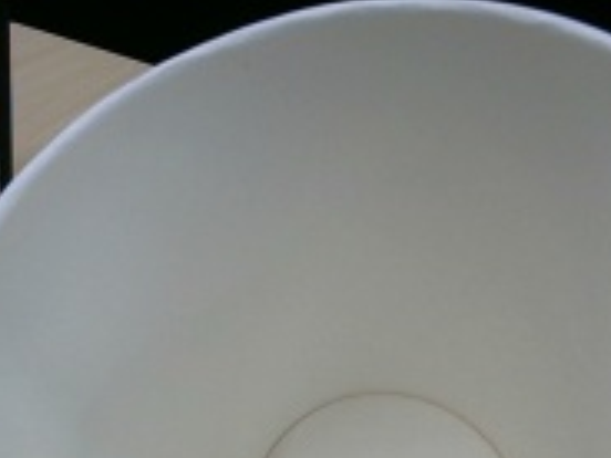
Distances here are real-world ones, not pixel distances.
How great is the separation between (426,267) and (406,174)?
18 mm

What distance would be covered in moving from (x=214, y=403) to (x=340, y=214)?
0.135ft

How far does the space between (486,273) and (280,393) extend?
4.1 cm

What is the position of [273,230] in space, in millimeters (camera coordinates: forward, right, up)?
(123, -6, 0)

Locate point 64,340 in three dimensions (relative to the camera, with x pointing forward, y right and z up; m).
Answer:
(0.103, -0.036, -0.016)

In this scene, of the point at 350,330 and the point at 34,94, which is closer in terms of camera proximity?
the point at 350,330

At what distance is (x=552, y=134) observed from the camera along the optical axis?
4.00 inches

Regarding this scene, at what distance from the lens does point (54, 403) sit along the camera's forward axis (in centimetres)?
10.1

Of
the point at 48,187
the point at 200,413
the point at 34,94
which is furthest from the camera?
the point at 34,94

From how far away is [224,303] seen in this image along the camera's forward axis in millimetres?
126

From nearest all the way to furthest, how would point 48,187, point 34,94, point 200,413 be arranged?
1. point 48,187
2. point 200,413
3. point 34,94

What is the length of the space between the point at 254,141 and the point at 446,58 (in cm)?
3.1

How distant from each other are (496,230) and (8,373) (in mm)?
75

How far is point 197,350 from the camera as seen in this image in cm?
12.5

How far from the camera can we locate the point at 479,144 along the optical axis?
110 mm

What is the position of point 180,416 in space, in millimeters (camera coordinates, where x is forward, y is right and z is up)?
(118, -21, -32)

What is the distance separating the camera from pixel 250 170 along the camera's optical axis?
0.117m

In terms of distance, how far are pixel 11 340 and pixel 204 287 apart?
0.118 feet

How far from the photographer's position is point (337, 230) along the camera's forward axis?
125mm

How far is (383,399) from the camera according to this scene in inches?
5.12

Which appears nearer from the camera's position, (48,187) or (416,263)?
(48,187)

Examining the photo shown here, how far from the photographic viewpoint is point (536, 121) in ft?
0.336
